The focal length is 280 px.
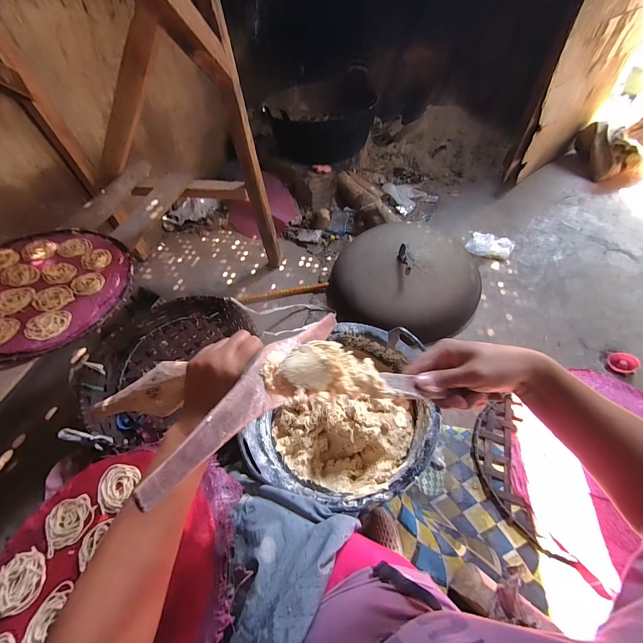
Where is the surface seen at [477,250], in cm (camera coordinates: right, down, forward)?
(60.0, -27.2, 109.2)

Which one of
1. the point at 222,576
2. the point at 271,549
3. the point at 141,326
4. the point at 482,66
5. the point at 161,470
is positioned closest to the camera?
the point at 161,470

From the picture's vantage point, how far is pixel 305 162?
151.3cm

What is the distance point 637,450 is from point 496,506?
454mm

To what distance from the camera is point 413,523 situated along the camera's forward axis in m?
0.608

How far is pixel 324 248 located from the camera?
4.062ft

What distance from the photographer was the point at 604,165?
50.79 inches

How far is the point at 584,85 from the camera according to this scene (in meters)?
1.204

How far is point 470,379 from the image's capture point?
0.286 m

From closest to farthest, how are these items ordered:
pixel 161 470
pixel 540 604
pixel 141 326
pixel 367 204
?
pixel 161 470, pixel 540 604, pixel 141 326, pixel 367 204

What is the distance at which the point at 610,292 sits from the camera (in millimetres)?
932

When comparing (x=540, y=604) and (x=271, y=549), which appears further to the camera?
(x=540, y=604)

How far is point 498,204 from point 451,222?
0.197 metres

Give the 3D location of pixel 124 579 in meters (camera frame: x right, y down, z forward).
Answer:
(-0.164, 0.215, 0.236)

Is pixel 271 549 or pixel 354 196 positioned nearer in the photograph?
pixel 271 549

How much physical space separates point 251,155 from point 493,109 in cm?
141.2

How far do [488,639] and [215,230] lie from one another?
1509 millimetres

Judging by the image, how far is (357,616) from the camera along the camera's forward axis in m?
0.360

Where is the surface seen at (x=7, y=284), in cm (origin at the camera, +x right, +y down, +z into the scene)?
(-71.6, -8.5, 64.6)

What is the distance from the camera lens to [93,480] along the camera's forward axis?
1.539 feet

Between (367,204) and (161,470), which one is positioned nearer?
(161,470)

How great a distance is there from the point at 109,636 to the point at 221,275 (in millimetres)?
1082

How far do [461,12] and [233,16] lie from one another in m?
1.120
